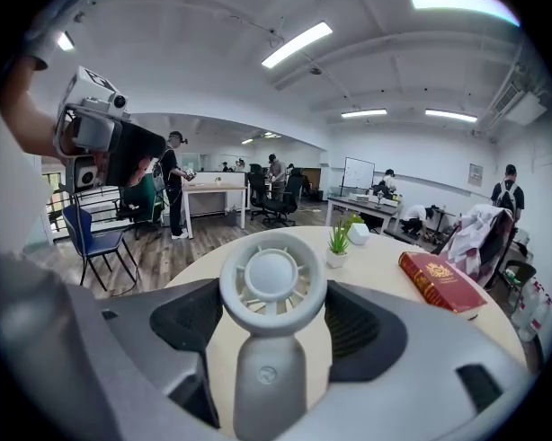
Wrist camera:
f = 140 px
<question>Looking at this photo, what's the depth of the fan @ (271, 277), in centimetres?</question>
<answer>approx. 7.8 centimetres</answer>
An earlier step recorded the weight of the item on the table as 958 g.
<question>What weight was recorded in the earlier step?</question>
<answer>958 g</answer>
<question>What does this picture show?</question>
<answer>A gripper is holding a small pale fan over a round table with a red book and a little potted plant, in a workshop-like room where several people are busy.</answer>
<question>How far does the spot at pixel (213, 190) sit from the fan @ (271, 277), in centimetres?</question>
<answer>approx. 211.2 centimetres</answer>
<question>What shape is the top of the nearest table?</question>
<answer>The tabletop is round.</answer>
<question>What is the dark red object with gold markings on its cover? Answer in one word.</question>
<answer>Book</answer>
